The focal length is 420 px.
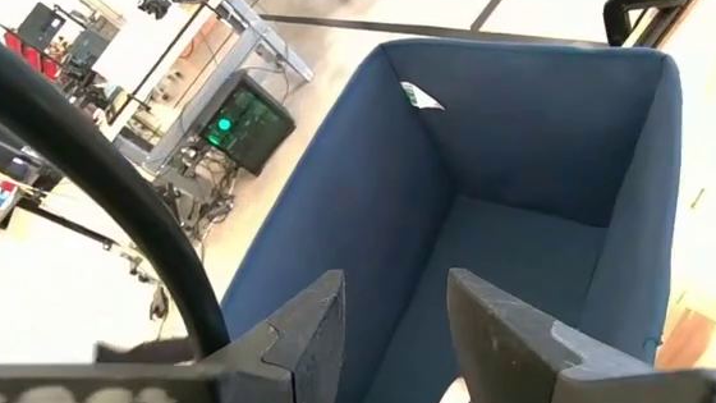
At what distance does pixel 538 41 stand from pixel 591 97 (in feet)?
5.91

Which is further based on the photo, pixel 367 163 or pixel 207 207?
pixel 207 207

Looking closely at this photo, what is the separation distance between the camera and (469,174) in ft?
1.74

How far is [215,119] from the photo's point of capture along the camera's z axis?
2.69 m

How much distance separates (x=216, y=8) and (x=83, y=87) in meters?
1.04

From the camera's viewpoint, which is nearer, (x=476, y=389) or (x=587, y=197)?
(x=476, y=389)

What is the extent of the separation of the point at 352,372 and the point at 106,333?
3.21 m

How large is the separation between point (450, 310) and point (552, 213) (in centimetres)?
46.6

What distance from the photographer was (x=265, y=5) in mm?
4563

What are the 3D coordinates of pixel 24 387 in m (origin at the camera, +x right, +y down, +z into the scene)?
(-0.028, 0.015, 0.034)

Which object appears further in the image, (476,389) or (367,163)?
(367,163)

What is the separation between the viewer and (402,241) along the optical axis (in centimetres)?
51.2

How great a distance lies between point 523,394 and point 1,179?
2991mm

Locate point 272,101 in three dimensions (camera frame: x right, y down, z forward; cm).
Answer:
(-57.3, -67.1, 282.1)

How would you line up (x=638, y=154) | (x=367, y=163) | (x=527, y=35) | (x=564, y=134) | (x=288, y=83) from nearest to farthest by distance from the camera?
(x=638, y=154)
(x=564, y=134)
(x=367, y=163)
(x=527, y=35)
(x=288, y=83)

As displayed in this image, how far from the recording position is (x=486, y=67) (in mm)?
370

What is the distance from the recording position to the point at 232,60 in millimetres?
2937

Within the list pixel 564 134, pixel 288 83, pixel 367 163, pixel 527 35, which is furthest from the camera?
pixel 288 83

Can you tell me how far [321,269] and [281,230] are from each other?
66 mm

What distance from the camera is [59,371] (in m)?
0.04

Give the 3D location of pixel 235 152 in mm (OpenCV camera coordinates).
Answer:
(-820, -325, 2802)

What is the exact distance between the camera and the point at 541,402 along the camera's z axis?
0.06m

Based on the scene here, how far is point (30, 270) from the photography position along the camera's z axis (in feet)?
9.02
